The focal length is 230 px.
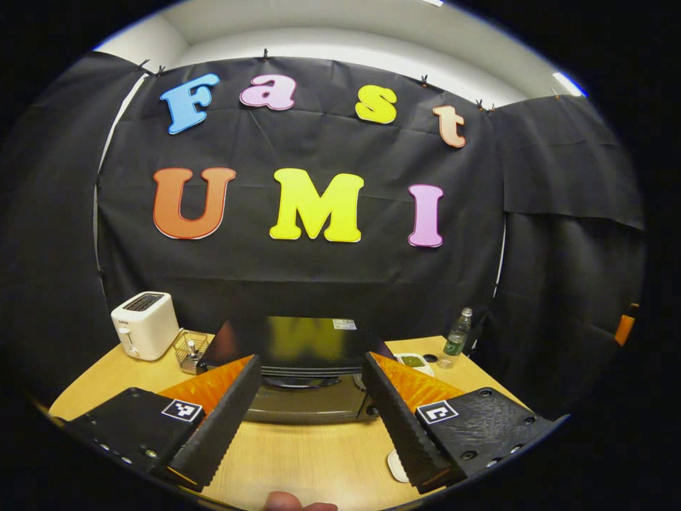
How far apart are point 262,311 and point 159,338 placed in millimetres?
369

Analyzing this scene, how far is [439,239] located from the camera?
0.842m

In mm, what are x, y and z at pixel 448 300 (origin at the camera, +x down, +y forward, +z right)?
(212, 868, 462)

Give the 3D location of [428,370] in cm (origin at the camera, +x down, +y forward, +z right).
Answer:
(34.1, 50.1, 24.3)

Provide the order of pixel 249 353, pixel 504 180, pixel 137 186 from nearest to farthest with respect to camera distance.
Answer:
pixel 249 353
pixel 137 186
pixel 504 180

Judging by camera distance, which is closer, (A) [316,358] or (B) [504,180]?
(A) [316,358]

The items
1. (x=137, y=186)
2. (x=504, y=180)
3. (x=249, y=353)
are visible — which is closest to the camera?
(x=249, y=353)

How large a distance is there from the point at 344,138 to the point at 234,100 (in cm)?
46.5

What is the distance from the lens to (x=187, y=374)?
14.88 inches

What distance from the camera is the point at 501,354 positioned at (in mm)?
725

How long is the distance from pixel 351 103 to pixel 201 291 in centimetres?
98.1

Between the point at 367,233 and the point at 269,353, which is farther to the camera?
the point at 367,233

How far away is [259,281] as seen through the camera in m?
0.716

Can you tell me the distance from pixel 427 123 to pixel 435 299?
84.1 centimetres

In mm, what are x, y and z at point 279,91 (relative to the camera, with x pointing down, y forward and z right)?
(-719, 627, -210)

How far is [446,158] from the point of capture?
79.6 cm

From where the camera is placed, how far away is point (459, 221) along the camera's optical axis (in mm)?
829

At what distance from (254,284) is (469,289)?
86.5 cm

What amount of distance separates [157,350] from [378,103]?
1.216 m

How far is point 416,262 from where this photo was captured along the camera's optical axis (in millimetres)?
840

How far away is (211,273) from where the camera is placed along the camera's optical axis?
66.6 centimetres

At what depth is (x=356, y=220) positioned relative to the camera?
78.5cm

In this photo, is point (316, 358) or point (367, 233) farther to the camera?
point (367, 233)
